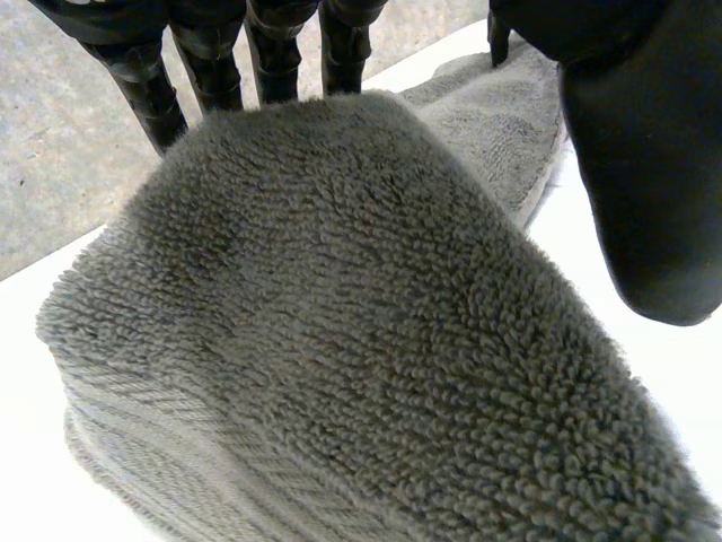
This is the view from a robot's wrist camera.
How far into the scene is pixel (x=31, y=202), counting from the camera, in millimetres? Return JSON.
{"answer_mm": 612}

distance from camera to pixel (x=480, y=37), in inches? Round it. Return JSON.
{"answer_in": 32}

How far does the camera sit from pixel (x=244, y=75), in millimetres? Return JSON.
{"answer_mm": 709}

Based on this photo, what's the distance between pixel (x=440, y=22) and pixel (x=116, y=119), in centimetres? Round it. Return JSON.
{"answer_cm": 63}

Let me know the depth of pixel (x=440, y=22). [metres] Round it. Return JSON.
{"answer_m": 0.88}

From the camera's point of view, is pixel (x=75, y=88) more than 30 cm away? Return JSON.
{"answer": true}

